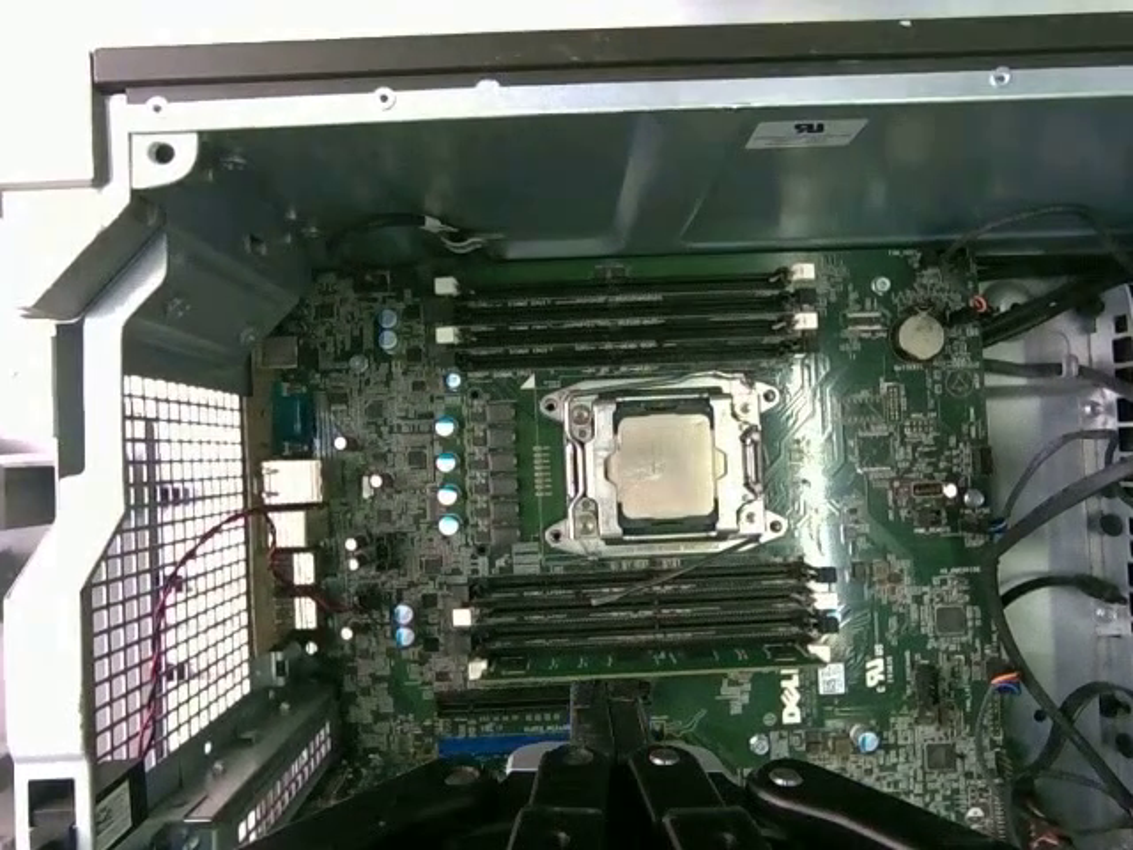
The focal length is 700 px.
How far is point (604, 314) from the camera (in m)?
0.302
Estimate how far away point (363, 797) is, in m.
0.100
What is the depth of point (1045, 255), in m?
0.323
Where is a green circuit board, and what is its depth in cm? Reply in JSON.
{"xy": [875, 434], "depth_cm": 30.4}
